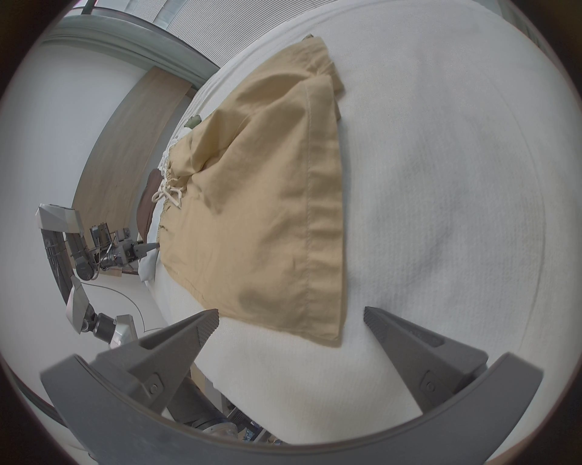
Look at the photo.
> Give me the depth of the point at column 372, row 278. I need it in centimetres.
The point at column 372, row 278 sits about 8.2 cm away.
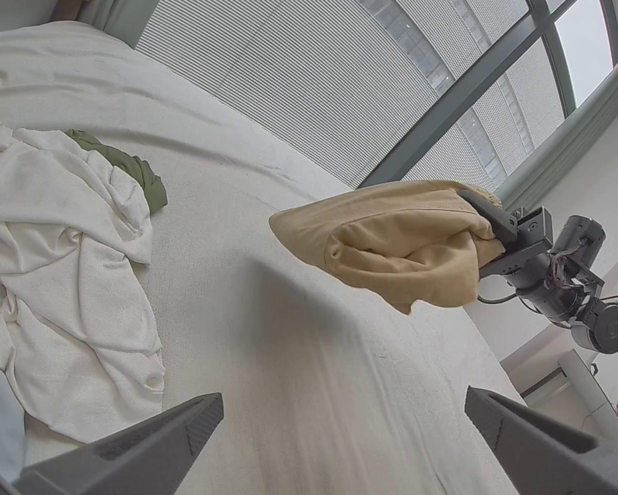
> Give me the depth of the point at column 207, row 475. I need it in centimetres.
The point at column 207, row 475 sits about 14.5 cm away.
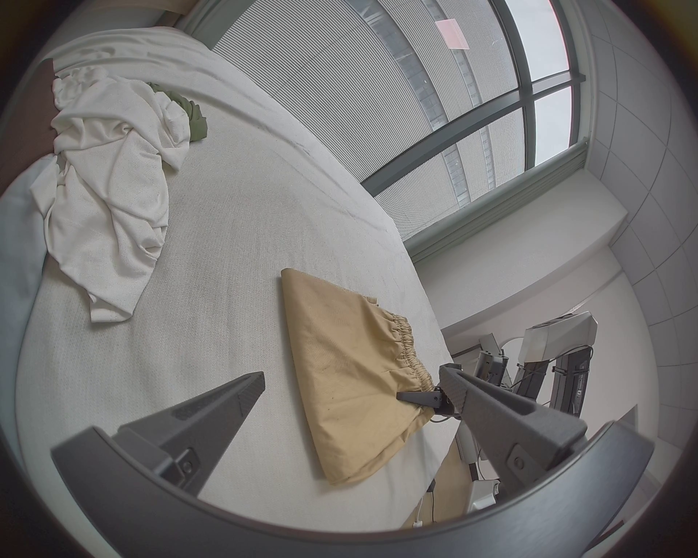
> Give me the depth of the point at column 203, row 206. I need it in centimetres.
The point at column 203, row 206 sits about 18.0 cm away.
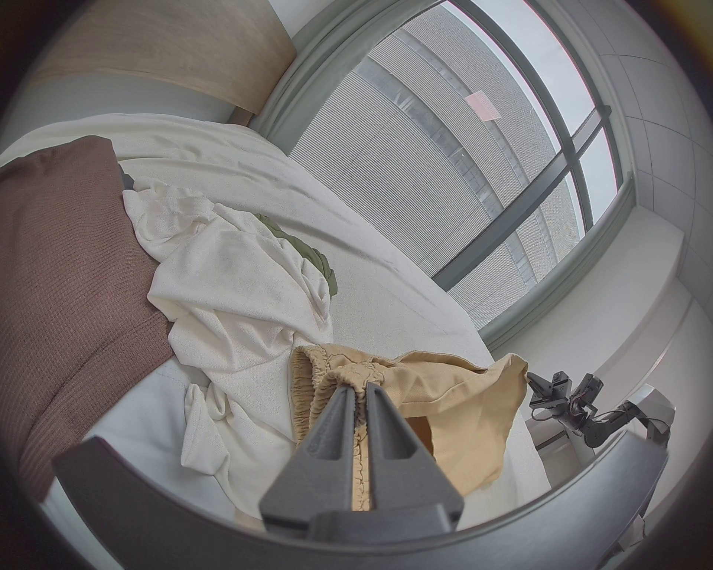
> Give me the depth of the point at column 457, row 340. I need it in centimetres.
The point at column 457, row 340 sits about 65.4 cm away.
